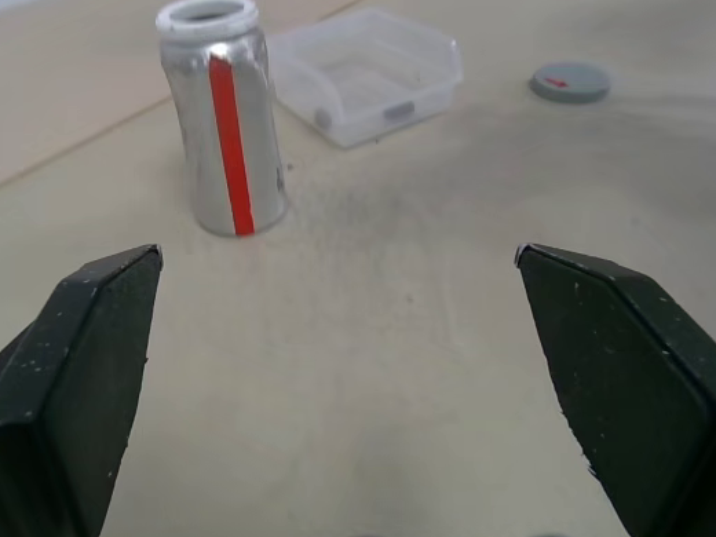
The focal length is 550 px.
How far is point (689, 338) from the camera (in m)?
0.066
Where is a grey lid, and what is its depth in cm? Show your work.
Location: (558, 81)
Opposite edges: (530, 82), (610, 82)
Span in the image = 610 - 530 = 80 px
Physical span ≈ 5.2 cm
Distance = focal length · physical span / span in the image = 550 · 5.2 / 80 = 35.8 cm
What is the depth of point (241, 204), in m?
0.269
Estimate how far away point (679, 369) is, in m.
0.063
